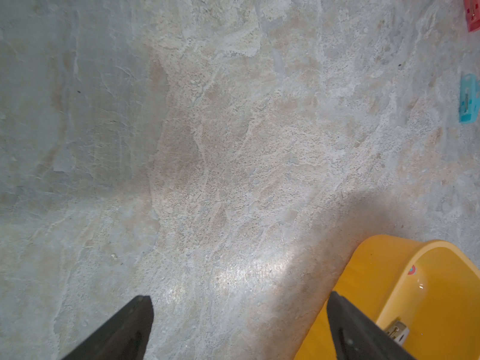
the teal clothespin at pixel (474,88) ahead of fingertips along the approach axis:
23.8 cm
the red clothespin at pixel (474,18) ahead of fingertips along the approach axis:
26.1 cm
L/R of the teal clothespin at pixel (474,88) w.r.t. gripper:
right
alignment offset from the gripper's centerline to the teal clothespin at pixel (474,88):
right 31.4 cm, up 7.7 cm
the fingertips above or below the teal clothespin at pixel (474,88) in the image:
below
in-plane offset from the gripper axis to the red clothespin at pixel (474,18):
right 29.8 cm, up 15.2 cm
